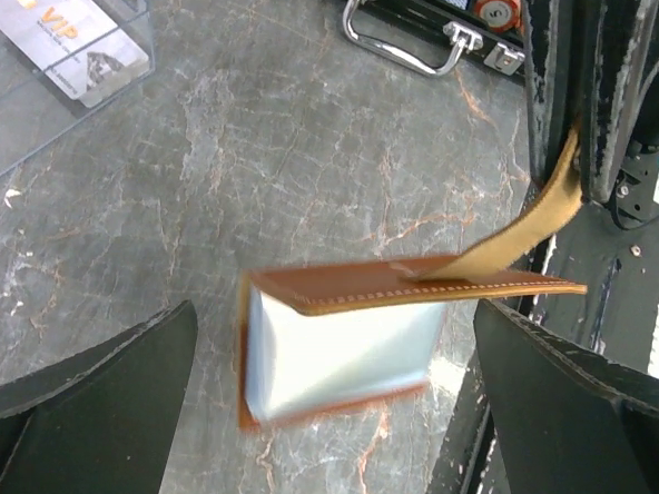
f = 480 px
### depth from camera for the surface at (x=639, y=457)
0.067 m

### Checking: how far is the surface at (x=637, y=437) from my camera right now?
0.067 m

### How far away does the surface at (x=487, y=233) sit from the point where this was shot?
0.390 m

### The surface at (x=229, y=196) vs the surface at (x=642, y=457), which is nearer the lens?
the surface at (x=642, y=457)

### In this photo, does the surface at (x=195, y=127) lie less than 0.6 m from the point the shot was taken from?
yes

